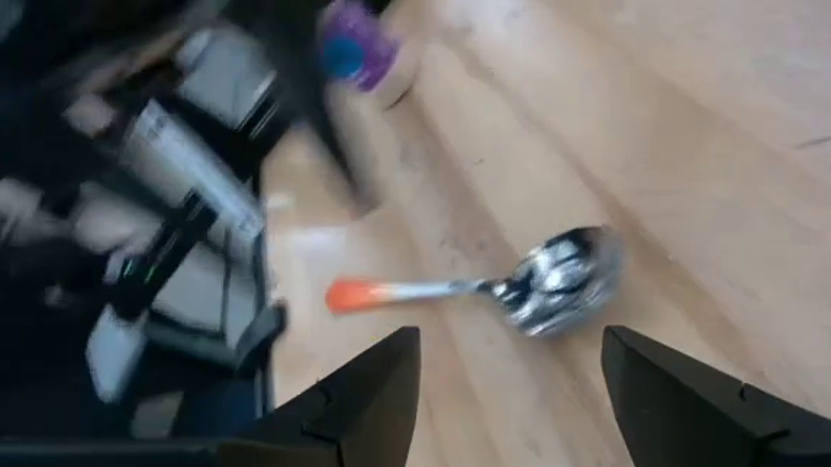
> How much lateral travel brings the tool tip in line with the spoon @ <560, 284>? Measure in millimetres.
Right: 22 millimetres.
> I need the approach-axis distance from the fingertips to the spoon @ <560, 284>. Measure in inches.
2.1 inches.
